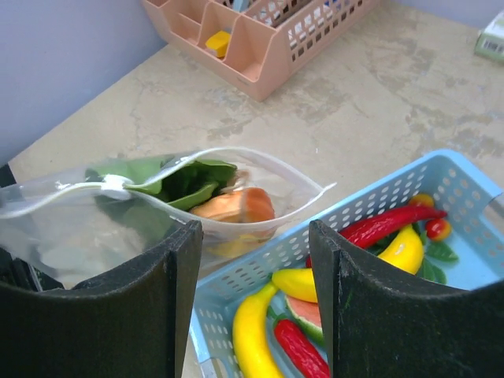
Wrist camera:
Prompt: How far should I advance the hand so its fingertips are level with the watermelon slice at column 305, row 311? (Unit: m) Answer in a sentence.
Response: The remaining forward travel before the fingers are even with the watermelon slice at column 305, row 311 is 0.019 meters.

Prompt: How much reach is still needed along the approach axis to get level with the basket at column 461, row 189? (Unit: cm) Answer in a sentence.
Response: The approach-axis offset between the TCP and the basket at column 461, row 189 is 10.3 centimeters.

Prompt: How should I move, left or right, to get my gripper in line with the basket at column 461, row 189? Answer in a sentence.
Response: Relative to the end effector, the basket at column 461, row 189 falls on the right.

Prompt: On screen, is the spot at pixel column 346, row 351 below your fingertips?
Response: Yes.

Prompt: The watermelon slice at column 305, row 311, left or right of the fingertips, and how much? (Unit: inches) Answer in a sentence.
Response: The TCP must translate sideways to align with the watermelon slice at column 305, row 311, by 1.9 inches to the right.

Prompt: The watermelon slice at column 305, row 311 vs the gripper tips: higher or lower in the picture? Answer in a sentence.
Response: The watermelon slice at column 305, row 311 is lower in the picture.

